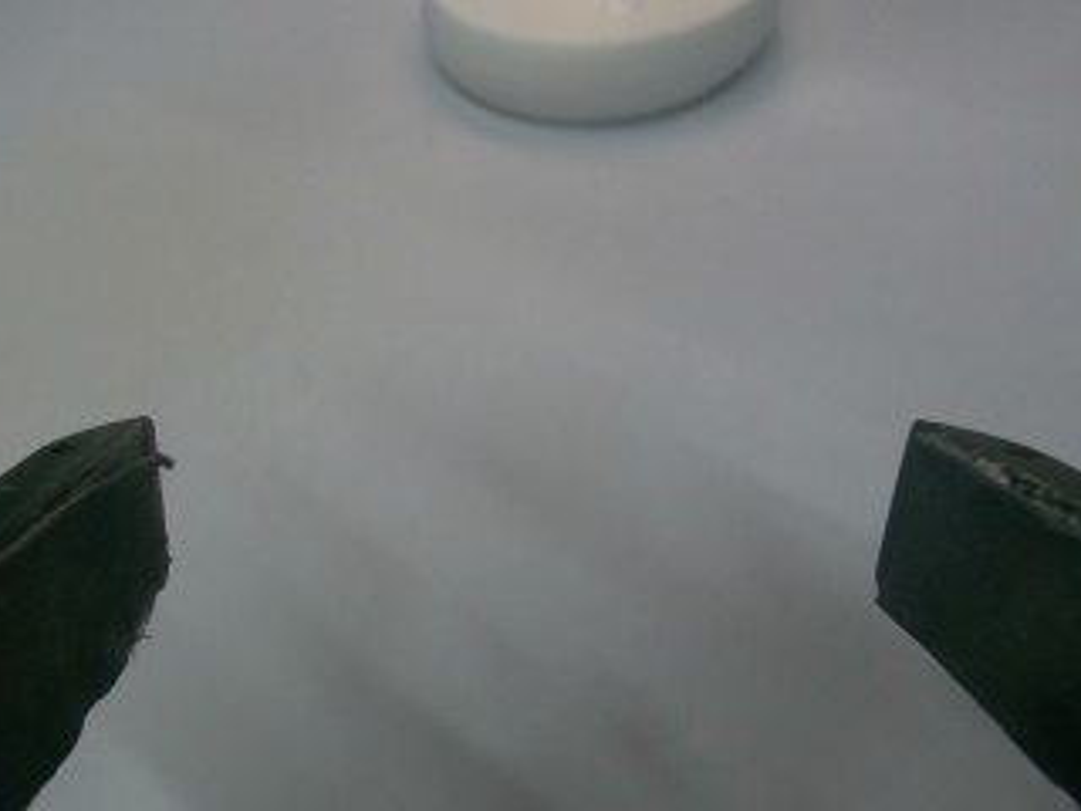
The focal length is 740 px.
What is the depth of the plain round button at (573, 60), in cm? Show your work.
Actual size ≈ 9.8 cm
Edge pixels: (437, 60), (744, 60)
Apparent size = 744 - 437 = 307 px
Distance from the camera = focal length × actual size / apparent size = 740 × 9.8 / 307 = 23.6 cm
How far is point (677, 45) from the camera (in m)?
0.213
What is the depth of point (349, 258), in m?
0.210
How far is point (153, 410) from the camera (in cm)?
18.5
